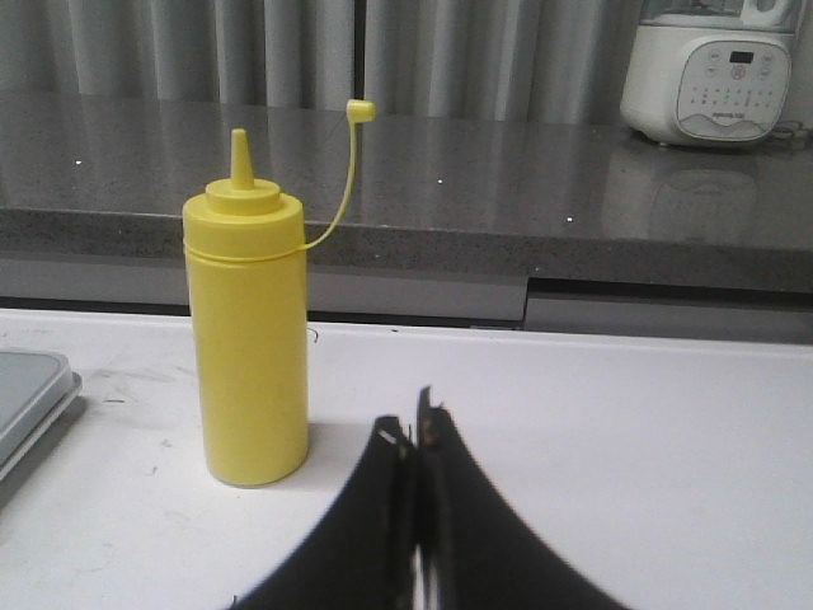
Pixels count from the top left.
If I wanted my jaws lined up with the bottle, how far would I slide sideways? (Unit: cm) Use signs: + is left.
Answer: +8.2
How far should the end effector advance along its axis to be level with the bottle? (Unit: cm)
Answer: 19.8
